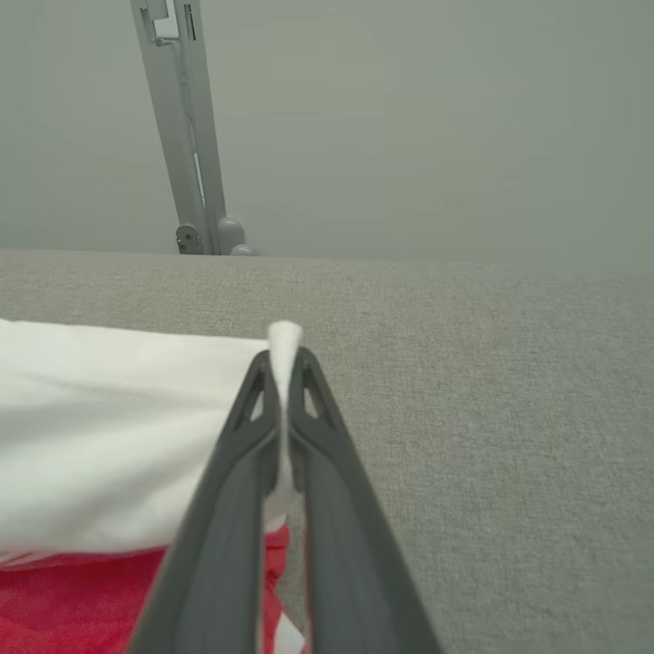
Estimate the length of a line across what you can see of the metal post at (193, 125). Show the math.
True size: about 7.2 cm
Opposite edges: (158, 133), (214, 121)
Size in pixels = sqrt((214 - 158)^2 + (133 - 121)^2) = 57 px
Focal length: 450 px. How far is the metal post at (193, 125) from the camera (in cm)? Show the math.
Distance from the camera = focal length * true size / size in pixels = 450 * 7.2 / 57 = 56.8 cm
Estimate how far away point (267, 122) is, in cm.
53.0
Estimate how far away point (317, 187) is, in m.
0.572
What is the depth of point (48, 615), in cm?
16.0
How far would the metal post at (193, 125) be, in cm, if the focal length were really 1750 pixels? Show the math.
Distance from the camera = focal length * true size / size in pixels = 1750 * 7.2 / 57 = 221.1 cm
